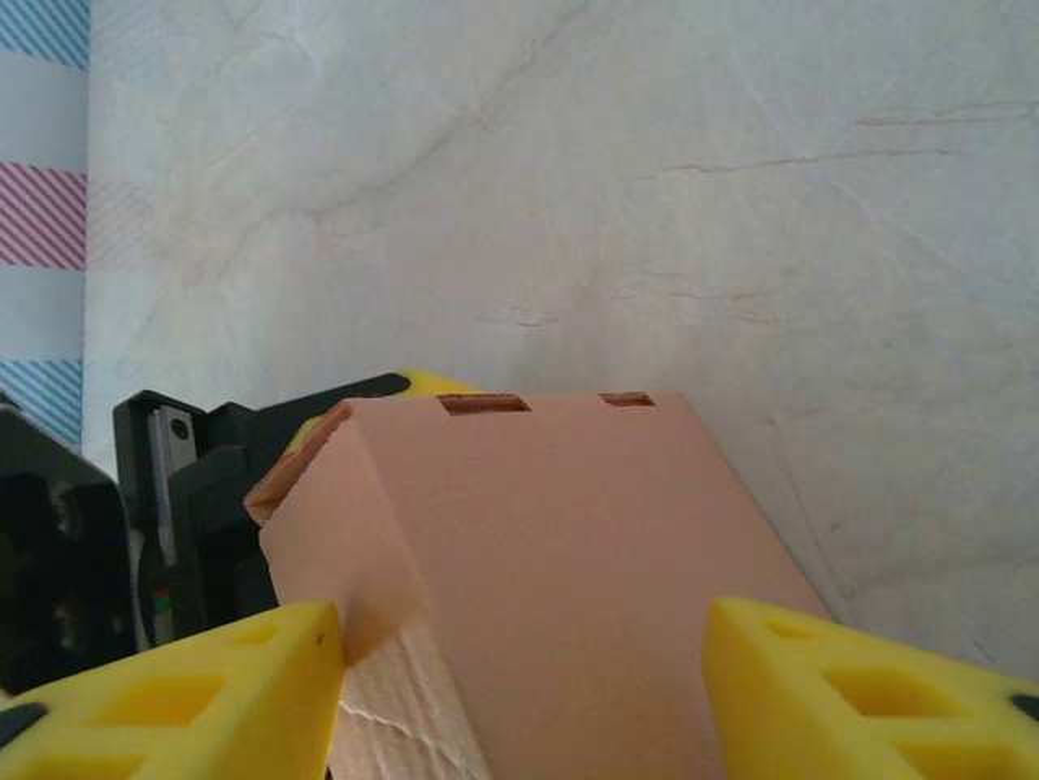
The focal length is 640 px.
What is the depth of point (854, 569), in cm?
14.0
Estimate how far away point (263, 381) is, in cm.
32.7
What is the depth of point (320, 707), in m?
0.086
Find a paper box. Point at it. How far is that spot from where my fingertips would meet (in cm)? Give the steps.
Where the fingertips would meet: pixel (522, 633), depth ≈ 9.3 cm
Paper box: pixel (521, 556), depth ≈ 9.7 cm
Forward = object depth - fingertip depth = 9.7 - 9.3 = 0.4 cm
Right of the fingertips ≈ 0.0 cm
Down from the fingertips ≈ -1.0 cm
Total distance = √(forward² + right² + down²) = √(0.4² + 0.0² + (-1.0)²) = 1.1 cm
